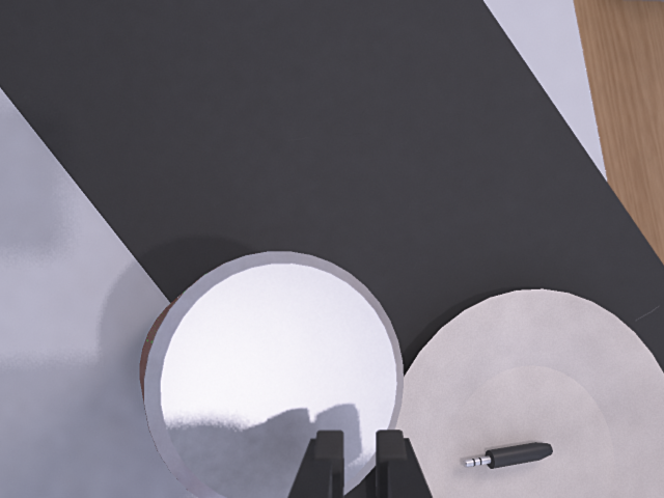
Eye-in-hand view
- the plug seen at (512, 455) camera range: 0.300 meters
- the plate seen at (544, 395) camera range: 0.320 meters
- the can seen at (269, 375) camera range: 0.174 meters
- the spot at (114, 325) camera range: 0.269 meters
